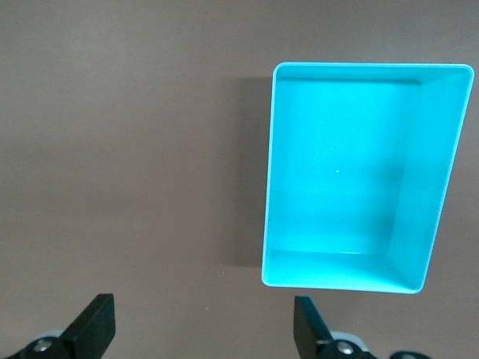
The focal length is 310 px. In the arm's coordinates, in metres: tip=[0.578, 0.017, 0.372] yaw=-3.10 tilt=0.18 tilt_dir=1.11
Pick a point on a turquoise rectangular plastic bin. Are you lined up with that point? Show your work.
Turquoise rectangular plastic bin: at (365, 134)
Where the gripper would land: (237, 167)
Offset right in the image ≈ 0.206 m
Offset up in the image ≈ 0.057 m
Image right, in the arm's axes = (cos(yaw), sin(yaw)) = (cos(-3.10), sin(-3.10)) = (-0.999, -0.042)
Image up, in the arm's axes = (-sin(yaw), cos(yaw)) = (0.042, -0.999)
Move = offset right * image right + offset up * image up = 0.206 * (-0.999, -0.042) + 0.057 * (0.042, -0.999) = (-0.203, -0.066) m
Goal = tip + move = (0.578, 0.017) + (-0.203, -0.066) = (0.375, -0.049) m
Distance to move = sqrt((-0.203)^2 + (-0.066)^2) = 0.213 m
Lined up (within 0.02 m)? 0.213 >= 0.02, so no
